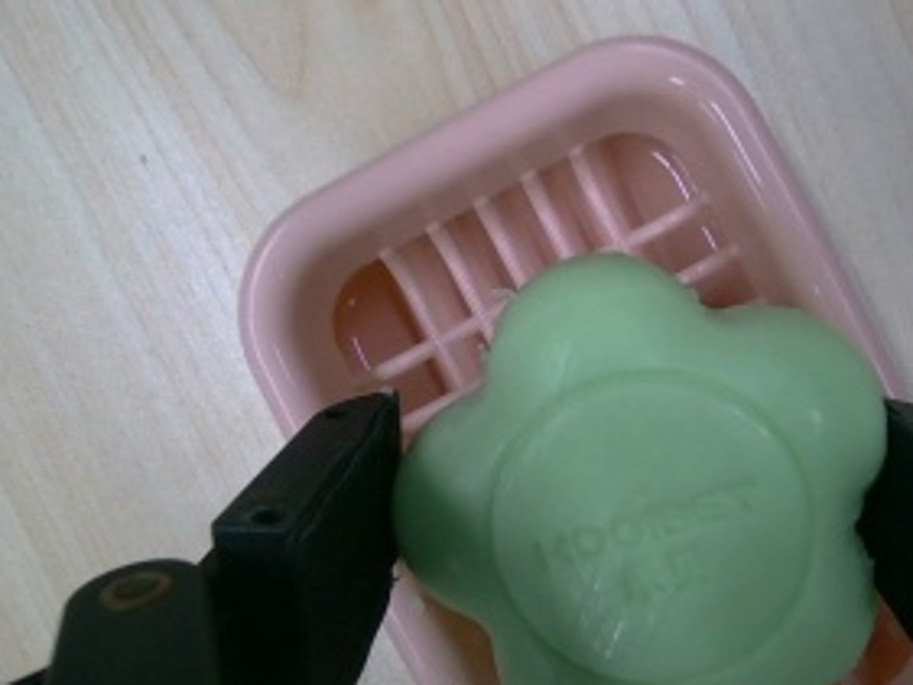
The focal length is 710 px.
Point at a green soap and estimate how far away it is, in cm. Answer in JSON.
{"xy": [631, 488], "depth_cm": 7.0}
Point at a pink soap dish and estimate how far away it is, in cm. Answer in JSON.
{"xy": [618, 157], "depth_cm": 11.4}
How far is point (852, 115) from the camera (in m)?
0.13
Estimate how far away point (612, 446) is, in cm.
7.0
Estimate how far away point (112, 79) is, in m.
0.14
